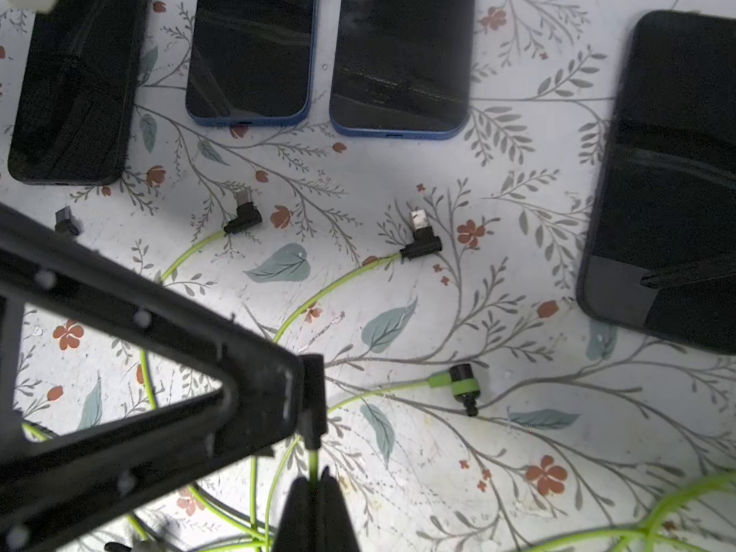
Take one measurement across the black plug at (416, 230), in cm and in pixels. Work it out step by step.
Physical size ≈ 2.1 cm
Opposite edges: (411, 211), (423, 255)
Size in pixels = √((423 − 411)² + (255 − 211)²) = 46 px
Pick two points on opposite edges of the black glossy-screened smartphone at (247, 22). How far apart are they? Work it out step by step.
Physical size ≈ 7.1 cm
Opposite edges: (194, 19), (314, 27)
Size in pixels = √((314 − 194)² + (27 − 19)²) = 120 px
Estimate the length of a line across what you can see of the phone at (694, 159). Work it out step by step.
Physical size ≈ 14.8 cm
Opposite edges: (665, 338), (718, 17)
Size in pixels = √((718 − 665)² + (338 − 17)²) = 325 px
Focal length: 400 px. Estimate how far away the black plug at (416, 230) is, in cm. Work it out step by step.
Distance from the camera = focal length × physical size ÷ size in pixels = 400 × 2.1 ÷ 46 = 18.3 cm
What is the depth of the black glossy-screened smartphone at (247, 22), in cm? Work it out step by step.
Distance from the camera = focal length × physical size ÷ size in pixels = 400 × 7.1 ÷ 120 = 23.7 cm
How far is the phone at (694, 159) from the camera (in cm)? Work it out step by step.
Distance from the camera = focal length × physical size ÷ size in pixels = 400 × 14.8 ÷ 325 = 18.2 cm
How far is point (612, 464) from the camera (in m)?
0.17
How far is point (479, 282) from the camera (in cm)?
19.4
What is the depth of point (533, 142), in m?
0.20
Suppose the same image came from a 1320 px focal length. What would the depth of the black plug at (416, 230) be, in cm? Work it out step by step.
Distance from the camera = focal length × physical size ÷ size in pixels = 1320 × 2.1 ÷ 46 = 60.3 cm
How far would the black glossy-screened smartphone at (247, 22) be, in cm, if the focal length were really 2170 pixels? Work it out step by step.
Distance from the camera = focal length × physical size ÷ size in pixels = 2170 × 7.1 ÷ 120 = 128.4 cm
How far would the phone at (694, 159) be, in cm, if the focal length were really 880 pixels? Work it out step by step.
Distance from the camera = focal length × physical size ÷ size in pixels = 880 × 14.8 ÷ 325 = 40.1 cm
